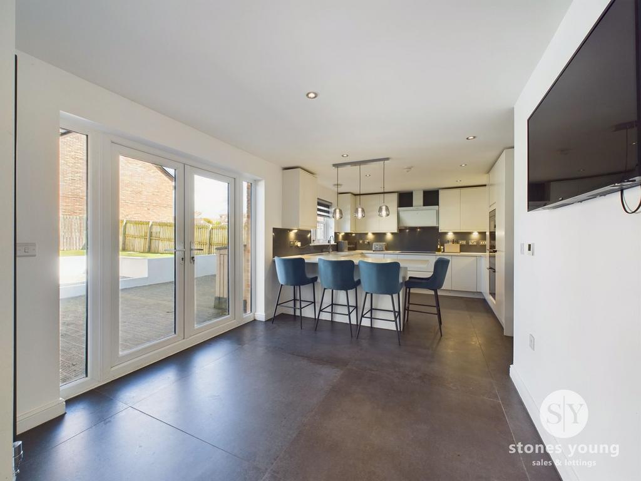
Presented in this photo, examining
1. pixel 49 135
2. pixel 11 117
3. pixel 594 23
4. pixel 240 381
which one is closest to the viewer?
pixel 11 117

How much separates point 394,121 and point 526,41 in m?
1.23

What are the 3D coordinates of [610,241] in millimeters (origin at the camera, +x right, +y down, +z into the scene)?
(1156, 4, 1059)

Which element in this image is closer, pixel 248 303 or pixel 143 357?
pixel 143 357

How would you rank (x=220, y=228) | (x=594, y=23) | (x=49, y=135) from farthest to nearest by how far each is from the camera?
(x=220, y=228) > (x=49, y=135) > (x=594, y=23)

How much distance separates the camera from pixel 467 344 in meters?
3.17

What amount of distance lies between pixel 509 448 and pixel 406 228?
5.47 meters

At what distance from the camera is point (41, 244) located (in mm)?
1812

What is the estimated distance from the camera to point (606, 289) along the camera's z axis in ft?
3.54

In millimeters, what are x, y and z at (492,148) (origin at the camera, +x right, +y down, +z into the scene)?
(2269, -1219, 3508)

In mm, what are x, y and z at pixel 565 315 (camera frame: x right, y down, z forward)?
(1338, 408, 1450)

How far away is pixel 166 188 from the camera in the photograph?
2.88m

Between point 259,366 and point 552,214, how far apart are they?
8.73ft

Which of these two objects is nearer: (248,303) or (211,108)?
(211,108)

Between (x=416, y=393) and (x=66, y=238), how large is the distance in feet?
10.0

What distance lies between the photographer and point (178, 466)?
1.47m

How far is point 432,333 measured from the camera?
353 centimetres

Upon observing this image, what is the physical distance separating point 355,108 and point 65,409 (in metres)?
3.33

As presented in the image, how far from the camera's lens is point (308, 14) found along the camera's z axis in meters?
1.41

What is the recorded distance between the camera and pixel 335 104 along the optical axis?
2.39 meters

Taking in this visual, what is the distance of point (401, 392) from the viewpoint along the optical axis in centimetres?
219

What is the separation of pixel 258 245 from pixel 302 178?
1.36 m

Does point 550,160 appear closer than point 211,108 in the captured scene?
Yes
